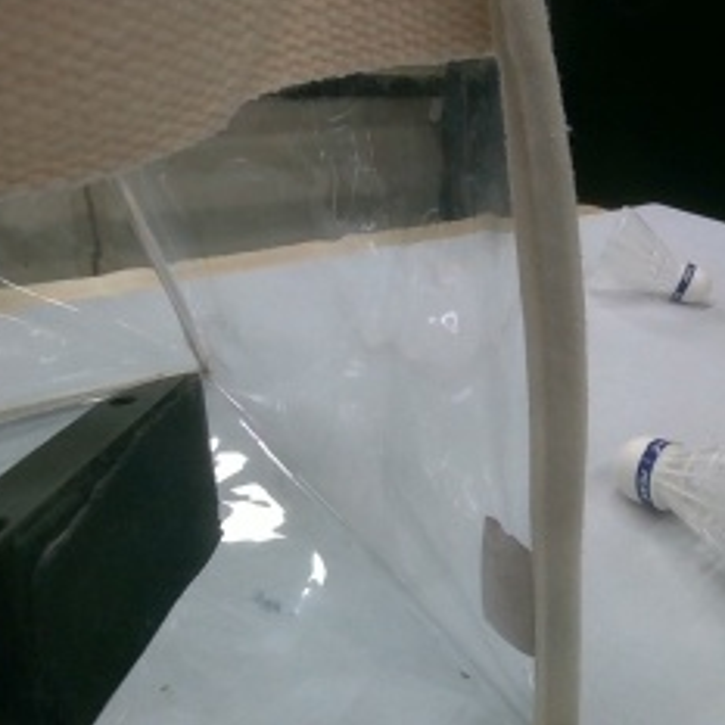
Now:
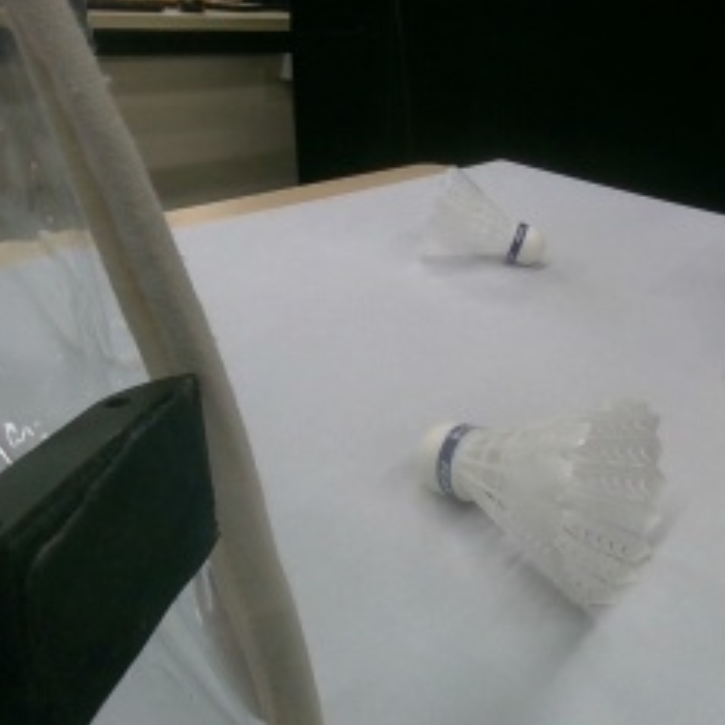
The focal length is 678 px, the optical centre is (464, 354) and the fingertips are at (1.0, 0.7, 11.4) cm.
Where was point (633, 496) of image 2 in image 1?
out of view
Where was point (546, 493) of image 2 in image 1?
out of view
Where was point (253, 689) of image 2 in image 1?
[532, 625]
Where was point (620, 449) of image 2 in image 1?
out of view
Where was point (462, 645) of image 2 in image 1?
[667, 633]
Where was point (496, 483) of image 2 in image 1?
[702, 492]
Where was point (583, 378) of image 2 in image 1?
out of view
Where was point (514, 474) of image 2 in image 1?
[722, 484]
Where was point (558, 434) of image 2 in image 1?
out of view
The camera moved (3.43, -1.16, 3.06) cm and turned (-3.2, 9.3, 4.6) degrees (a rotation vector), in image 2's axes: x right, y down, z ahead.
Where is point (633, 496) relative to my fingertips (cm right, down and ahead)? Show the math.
In image 1: out of view, so can't triangulate
Depth ≈ 23.1 cm
Right of the camera = (x − centre x) × depth ÷ focal length = (633 − 464) × 23.1 ÷ 678 = 5.8 cm
Down from the camera = (y − centre y) × depth ÷ focal length = (496 − 354) × 23.1 ÷ 678 = 4.8 cm
From the fingertips = (right, down, depth) − fingertips = (5.8, 4.8, 23.1) − (1.0, 0.7, 11.4) = (4.8, 4.1, 11.7) cm
Is that point where the fingertips would close? no
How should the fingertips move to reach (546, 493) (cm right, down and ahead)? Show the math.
In image 1: out of view, so can't triangulate
Depth ≈ 18.6 cm
Right of the camera = (x − centre x) × depth ÷ focal length = (546 − 464) × 18.6 ÷ 678 = 2.2 cm
Down from the camera = (y − centre y) × depth ÷ focal length = (493 − 354) × 18.6 ÷ 678 = 3.8 cm
From the fingertips = (right, down, depth) − fingertips = (2.2, 3.8, 18.6) − (1.0, 0.7, 11.4) = (1.2, 3.1, 7.2) cm
Is that point where the fingertips would close? no
